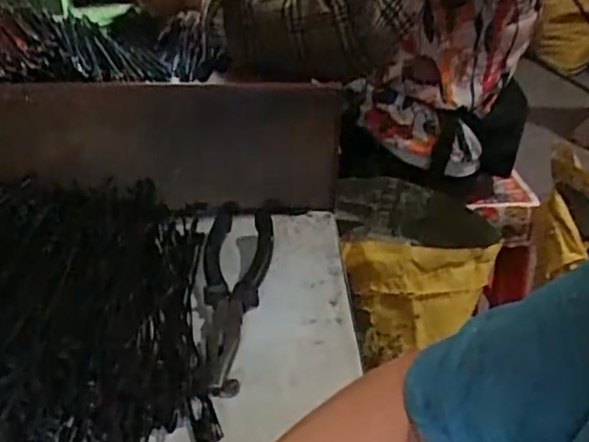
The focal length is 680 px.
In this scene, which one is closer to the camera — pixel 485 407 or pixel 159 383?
pixel 485 407

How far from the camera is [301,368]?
0.464 meters

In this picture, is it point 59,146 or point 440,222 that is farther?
point 440,222

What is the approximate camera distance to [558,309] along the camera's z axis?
0.294 meters

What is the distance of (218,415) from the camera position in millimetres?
424

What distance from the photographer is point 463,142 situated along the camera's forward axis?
99.6cm

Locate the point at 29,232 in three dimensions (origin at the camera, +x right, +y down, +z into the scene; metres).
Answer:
(-0.195, 0.009, 0.512)

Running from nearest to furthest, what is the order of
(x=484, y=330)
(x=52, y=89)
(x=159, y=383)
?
1. (x=484, y=330)
2. (x=159, y=383)
3. (x=52, y=89)

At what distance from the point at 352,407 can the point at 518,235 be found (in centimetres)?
84.8

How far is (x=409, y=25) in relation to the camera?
0.863m

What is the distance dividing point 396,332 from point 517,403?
32.4 centimetres

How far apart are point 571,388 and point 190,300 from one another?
305 mm

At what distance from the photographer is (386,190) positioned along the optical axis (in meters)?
0.900

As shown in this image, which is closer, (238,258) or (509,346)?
(509,346)

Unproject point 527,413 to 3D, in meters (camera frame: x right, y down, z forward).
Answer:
(0.100, 0.083, 0.287)

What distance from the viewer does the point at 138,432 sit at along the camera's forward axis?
0.406m

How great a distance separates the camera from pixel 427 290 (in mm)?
613

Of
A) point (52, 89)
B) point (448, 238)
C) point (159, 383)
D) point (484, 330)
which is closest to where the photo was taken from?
point (484, 330)

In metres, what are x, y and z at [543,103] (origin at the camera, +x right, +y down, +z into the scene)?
(0.861, -0.406, 2.336)

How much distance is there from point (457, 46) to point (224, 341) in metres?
0.626

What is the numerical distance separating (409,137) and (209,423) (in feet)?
2.180

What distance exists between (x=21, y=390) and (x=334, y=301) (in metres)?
0.222

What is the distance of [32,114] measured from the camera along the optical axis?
55.8 cm
